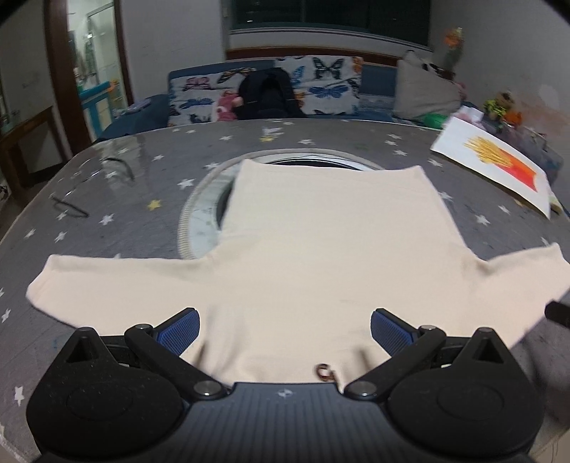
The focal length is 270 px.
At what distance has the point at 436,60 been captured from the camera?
187.3 centimetres

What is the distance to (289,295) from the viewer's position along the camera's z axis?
8.49 inches

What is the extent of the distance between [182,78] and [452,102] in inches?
79.52

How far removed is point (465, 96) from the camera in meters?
1.656

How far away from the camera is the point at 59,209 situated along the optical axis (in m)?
0.340

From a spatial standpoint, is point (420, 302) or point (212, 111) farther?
point (212, 111)

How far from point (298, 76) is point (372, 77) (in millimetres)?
565

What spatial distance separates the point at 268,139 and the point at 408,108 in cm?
163.0

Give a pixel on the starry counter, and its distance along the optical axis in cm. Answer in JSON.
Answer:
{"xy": [107, 199], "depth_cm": 34.8}

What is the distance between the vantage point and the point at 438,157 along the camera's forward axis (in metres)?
0.445

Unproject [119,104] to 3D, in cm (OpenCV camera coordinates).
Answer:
(-226.2, -193.8, 272.2)

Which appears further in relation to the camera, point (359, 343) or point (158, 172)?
point (158, 172)

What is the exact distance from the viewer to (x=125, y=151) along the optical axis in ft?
1.591

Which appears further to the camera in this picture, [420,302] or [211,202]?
[211,202]

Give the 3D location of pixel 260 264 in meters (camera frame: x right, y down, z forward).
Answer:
(-0.023, 0.018, 0.247)

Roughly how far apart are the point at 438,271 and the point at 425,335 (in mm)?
181

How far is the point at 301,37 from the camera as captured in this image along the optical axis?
183.0 centimetres

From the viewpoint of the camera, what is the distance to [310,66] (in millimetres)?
1473
